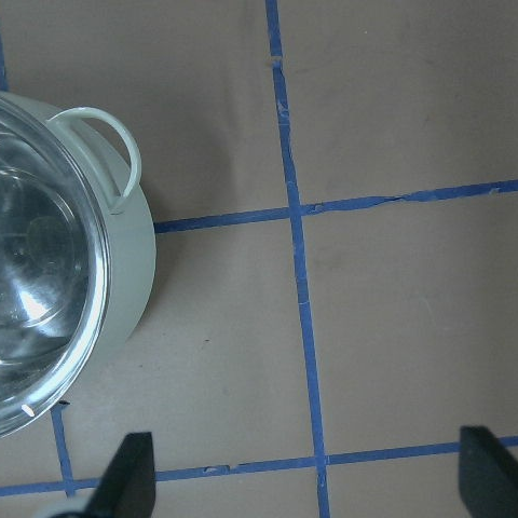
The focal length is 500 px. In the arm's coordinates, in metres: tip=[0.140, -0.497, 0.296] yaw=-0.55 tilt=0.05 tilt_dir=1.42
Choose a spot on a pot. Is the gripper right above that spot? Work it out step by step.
Pot: pixel (37, 237)
Spot straight below the gripper: (287, 302)
Offset right in the image ≈ -0.207 m
Offset up in the image ≈ 0.064 m
Image right, in the arm's axes = (cos(yaw), sin(yaw)) = (cos(-0.55), sin(-0.55)) = (0.853, -0.523)
Image up, in the arm's axes = (-sin(yaw), cos(yaw)) = (0.523, 0.853)
Move = offset right * image right + offset up * image up = -0.207 * (0.853, -0.523) + 0.064 * (0.523, 0.853) = (-0.143, 0.163) m
Goal = tip + move = (0.140, -0.497) + (-0.143, 0.163) = (-0.003, -0.334) m
Distance to move = sqrt((-0.143)^2 + 0.163^2) = 0.217 m
Lined up (within 0.02 m)? 0.217 >= 0.02, so no
